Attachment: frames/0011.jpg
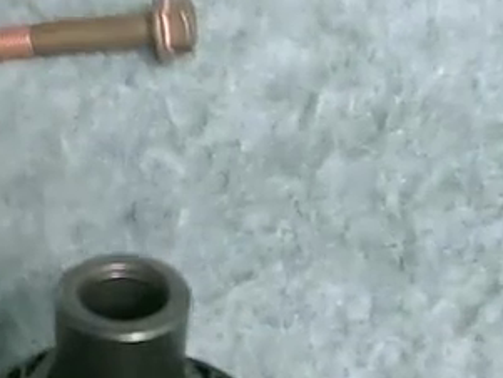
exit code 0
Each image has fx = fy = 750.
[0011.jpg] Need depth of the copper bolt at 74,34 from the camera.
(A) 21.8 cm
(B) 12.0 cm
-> A
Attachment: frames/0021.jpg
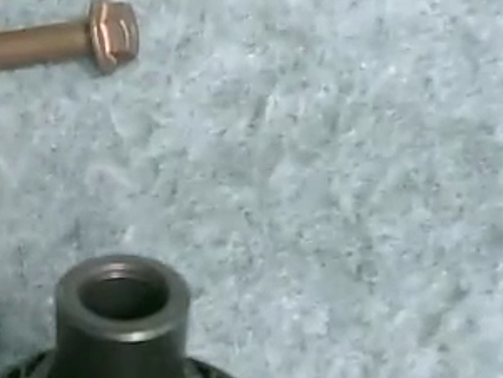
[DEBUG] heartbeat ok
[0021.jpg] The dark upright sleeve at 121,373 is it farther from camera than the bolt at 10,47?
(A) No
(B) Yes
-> A
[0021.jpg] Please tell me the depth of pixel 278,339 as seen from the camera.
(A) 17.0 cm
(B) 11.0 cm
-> A
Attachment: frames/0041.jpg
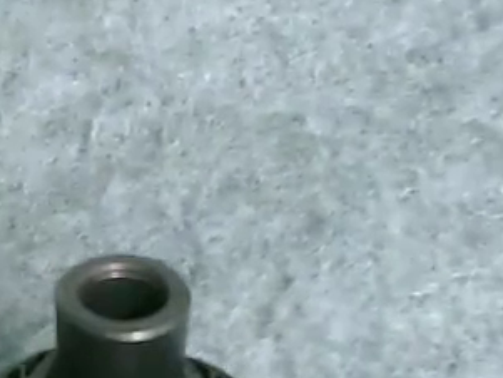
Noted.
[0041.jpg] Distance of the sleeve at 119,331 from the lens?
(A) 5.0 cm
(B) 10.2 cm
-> B
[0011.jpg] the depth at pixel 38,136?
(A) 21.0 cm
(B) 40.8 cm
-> A
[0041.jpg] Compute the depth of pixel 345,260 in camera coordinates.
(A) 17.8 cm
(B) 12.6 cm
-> A
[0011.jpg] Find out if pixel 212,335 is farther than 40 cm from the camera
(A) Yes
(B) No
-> B
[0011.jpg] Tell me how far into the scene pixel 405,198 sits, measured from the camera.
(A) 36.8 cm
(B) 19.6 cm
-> B
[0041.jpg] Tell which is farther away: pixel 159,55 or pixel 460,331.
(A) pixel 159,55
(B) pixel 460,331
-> A
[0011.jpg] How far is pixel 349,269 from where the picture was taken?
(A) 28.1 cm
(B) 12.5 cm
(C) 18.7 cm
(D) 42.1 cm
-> C
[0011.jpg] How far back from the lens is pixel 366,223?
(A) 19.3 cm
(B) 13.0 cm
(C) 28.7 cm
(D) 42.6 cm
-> A
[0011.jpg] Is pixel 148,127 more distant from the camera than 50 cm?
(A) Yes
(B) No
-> B
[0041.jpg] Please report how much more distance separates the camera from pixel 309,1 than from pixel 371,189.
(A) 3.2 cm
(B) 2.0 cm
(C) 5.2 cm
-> A
